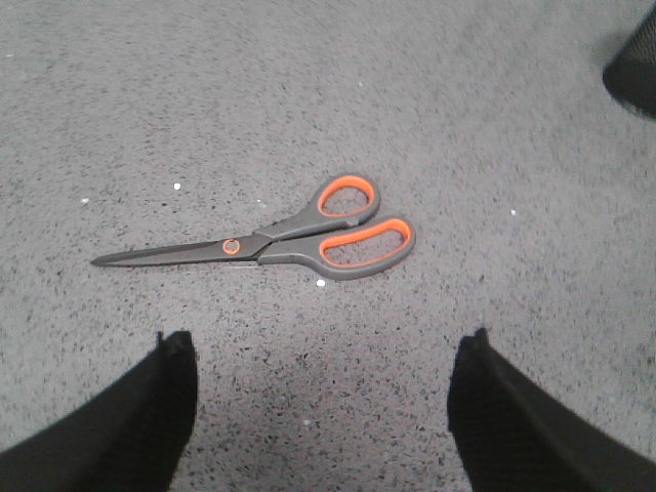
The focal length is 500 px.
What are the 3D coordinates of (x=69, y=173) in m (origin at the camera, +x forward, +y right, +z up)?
(0.332, -0.169, 0.034)

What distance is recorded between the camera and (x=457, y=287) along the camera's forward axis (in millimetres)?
328

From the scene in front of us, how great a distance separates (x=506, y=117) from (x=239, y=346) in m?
0.286

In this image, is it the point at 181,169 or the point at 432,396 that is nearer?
the point at 432,396

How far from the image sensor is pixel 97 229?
1.030 feet

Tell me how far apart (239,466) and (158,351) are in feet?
0.605

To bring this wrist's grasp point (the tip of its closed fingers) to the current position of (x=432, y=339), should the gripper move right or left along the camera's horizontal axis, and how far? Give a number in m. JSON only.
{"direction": "right", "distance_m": 0.063}

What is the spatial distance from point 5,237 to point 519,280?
0.322 m

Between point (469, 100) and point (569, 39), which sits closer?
point (469, 100)

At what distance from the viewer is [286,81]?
1.334 ft

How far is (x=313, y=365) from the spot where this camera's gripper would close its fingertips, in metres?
0.178

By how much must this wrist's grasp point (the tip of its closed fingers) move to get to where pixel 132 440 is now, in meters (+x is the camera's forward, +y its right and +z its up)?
(-0.041, -0.029, 0.001)

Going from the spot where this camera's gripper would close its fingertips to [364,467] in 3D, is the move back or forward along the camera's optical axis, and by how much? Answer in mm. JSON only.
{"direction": "forward", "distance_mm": 147}

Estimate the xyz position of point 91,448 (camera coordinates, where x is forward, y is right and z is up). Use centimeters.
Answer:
(6.8, -3.2, -3.0)

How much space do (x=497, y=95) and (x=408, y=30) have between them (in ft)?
0.338

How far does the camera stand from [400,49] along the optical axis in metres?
0.447

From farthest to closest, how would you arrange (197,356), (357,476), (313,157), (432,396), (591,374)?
(313,157) > (591,374) > (432,396) > (357,476) > (197,356)

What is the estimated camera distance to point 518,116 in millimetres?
423

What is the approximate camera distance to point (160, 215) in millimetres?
325

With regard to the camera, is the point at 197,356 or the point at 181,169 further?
the point at 181,169

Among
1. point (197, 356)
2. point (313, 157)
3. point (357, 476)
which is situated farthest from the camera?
point (313, 157)

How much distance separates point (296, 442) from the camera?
266mm

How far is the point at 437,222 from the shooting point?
0.354 meters

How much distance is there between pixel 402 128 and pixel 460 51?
0.118 metres

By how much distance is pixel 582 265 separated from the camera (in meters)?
0.351

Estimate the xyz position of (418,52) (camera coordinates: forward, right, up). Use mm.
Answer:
(449, 79, 153)

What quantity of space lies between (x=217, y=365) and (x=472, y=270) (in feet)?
0.568
